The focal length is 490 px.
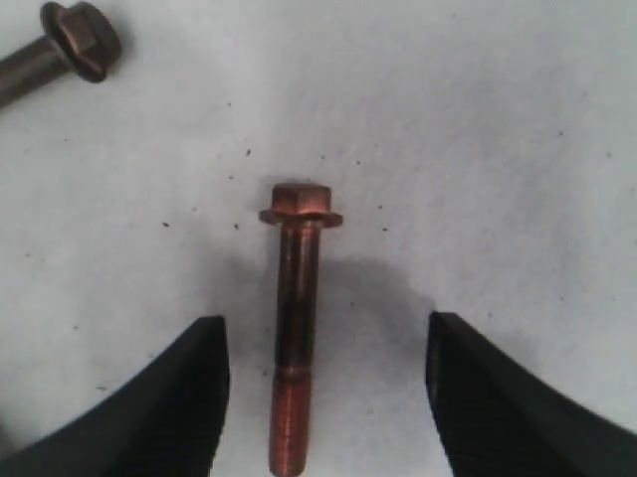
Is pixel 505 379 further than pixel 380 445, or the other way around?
pixel 380 445

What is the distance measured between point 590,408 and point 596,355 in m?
0.015

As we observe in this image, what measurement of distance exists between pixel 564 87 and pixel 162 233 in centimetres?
11.6

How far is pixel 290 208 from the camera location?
4.71 inches

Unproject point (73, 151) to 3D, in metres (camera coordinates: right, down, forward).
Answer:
(-0.068, -0.018, 0.137)

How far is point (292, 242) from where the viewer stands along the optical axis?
122 millimetres

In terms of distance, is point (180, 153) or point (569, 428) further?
point (180, 153)

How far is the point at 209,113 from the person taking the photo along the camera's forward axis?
136 millimetres

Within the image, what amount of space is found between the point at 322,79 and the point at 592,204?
81 mm

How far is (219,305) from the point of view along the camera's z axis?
0.455ft

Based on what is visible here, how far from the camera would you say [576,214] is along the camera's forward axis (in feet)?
0.441

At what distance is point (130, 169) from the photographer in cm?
13.7

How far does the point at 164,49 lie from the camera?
13.5 cm

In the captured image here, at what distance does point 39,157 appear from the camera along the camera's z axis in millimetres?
137

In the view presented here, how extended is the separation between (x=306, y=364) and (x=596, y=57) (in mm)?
112

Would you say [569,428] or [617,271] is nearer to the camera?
[569,428]

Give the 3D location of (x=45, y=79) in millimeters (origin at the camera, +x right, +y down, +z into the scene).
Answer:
(-69, -35, 125)
